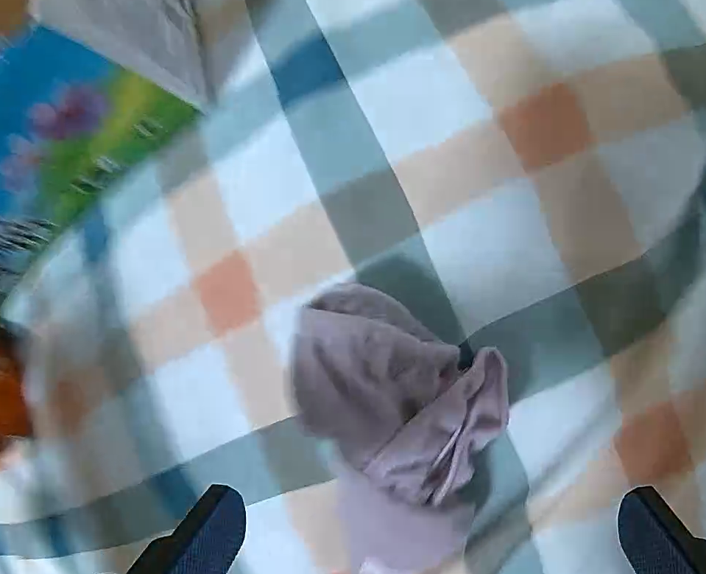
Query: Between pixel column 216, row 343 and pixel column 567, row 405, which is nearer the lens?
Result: pixel column 567, row 405
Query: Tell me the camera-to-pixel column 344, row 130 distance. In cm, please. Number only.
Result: 15.6
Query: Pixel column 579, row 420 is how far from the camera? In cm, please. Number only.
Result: 12.5
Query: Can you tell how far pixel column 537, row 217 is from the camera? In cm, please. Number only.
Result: 13.2
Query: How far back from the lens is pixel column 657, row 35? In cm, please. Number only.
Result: 11.6
